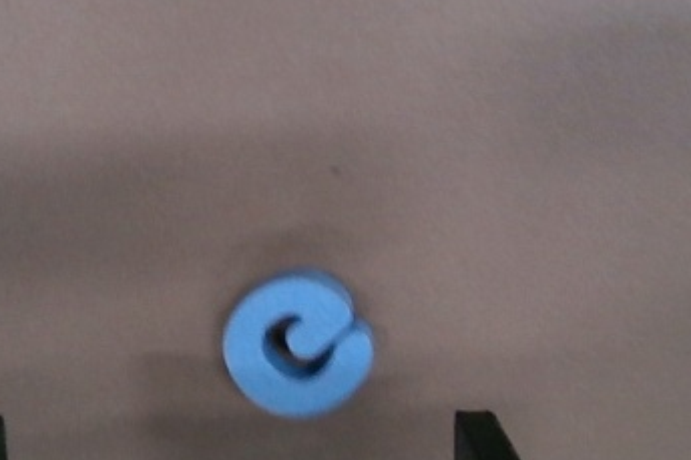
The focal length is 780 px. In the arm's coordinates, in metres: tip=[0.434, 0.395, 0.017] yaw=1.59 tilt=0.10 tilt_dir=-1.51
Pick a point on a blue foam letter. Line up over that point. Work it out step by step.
Blue foam letter: pixel (296, 348)
Where the gripper would land: (242, 392)
Error right in the picture ≈ 0.013 m
Error up in the picture ≈ 0.014 m
Picture right, in the arm's axes = (cos(yaw), sin(yaw)) = (cos(1.59), sin(1.59)) = (-0.019, 1.000)
Picture up, in the arm's axes = (-sin(yaw), cos(yaw)) = (-1.000, -0.019)
Move = error right · picture right + error up · picture up = 0.013 · (-0.019, 1.000) + 0.014 · (-1.000, -0.019) = (-0.014, 0.013) m
Goal = tip + move = (0.434, 0.395) + (-0.014, 0.013) = (0.420, 0.408) m
Length of the move = √((-0.014)² + 0.013²) = 0.019 m
Lined up before moving (within 0.02 m)? 0.019 < 0.02, so yes
